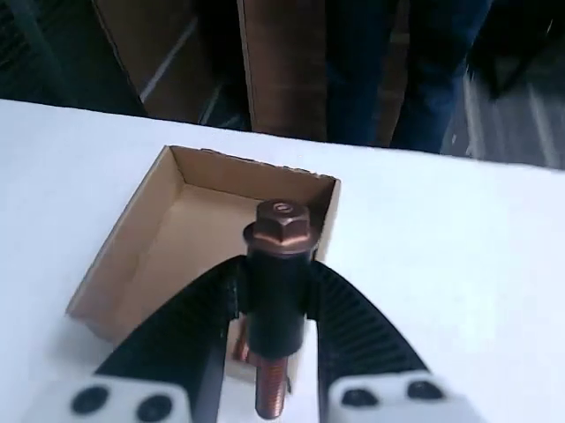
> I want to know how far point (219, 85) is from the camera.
1631 millimeters
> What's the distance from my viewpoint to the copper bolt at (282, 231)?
121 millimeters
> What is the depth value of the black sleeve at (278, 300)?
128 millimeters
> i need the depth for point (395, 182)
376 millimeters
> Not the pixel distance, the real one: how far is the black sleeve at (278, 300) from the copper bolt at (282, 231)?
24 millimeters
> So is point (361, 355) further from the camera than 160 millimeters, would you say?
nope
